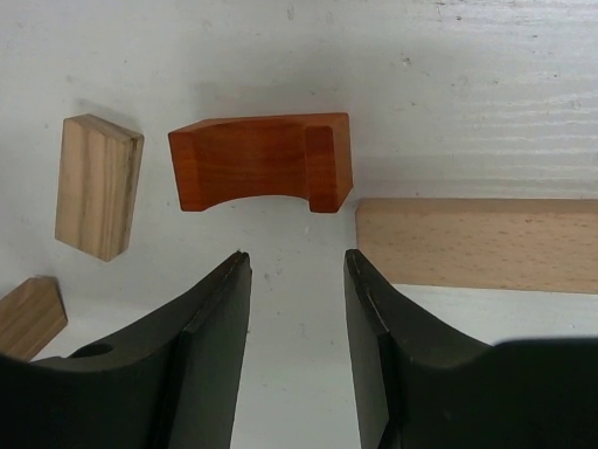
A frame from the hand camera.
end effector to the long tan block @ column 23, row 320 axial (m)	0.016
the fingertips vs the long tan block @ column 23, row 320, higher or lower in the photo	higher
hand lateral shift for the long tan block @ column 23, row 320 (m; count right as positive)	-0.133
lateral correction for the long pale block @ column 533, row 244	right
